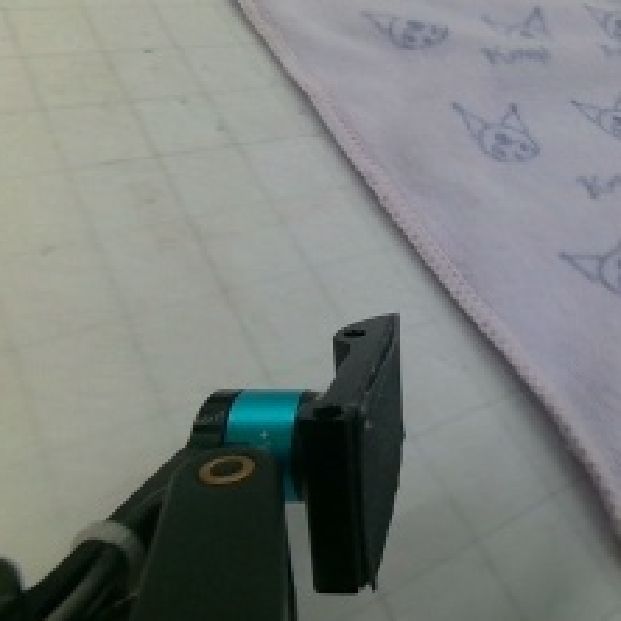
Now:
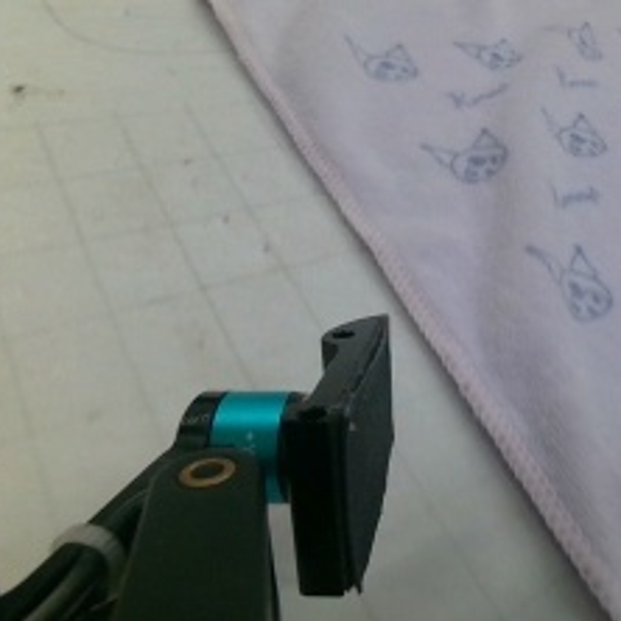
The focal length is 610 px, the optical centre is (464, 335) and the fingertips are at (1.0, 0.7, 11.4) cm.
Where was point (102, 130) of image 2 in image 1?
[66, 17]
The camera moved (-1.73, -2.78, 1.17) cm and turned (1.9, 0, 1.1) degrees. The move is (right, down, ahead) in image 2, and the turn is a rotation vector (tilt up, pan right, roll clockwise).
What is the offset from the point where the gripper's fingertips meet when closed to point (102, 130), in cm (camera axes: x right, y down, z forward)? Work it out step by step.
In image 1: (66, 17)
Lens distortion: small
Corrected for the turn = (66, 17) rotated by (-1.9, 0, -1.1) degrees = (67, 50)
Parallax in y = 50 - 130 = -80 px
Pixels from centre = 50 - 335 = -285 px
Depth = (focal length × move down - pixels from centre × move ahead) / parallax = (610 × (-2.78) - (-285) × 1.17) / (-80) = (-1695.8 - (-333.45)) / (-80) = -1362.35 / (-80) = 17.0 cm
Right of the camera ≈ -10.2 cm
Down from the camera ≈ -5.8 cm
Offset = (right, down, depth) - fingertips = (-10.2, -5.8, 17.0) - (1.0, 0.7, 11.4) = (-11.2, -6.5, 5.6) cm
Between the fingers? no
